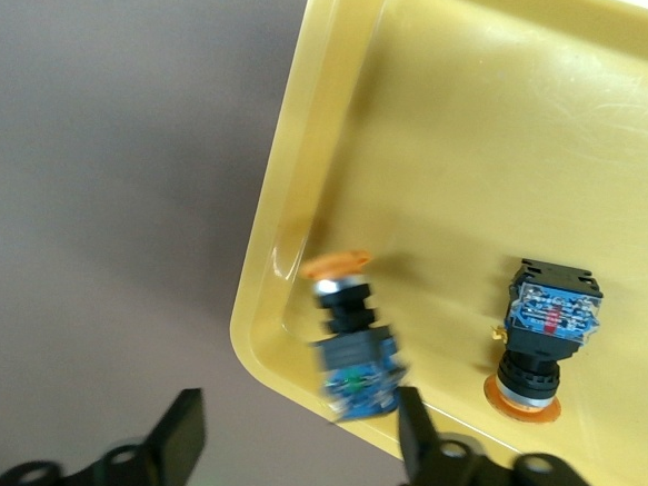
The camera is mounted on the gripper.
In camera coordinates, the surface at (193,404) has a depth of 143 mm.
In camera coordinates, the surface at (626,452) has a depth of 235 mm.
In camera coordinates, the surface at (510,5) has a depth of 176 mm.
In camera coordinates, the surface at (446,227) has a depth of 225 mm.
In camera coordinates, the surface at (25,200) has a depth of 343 mm.
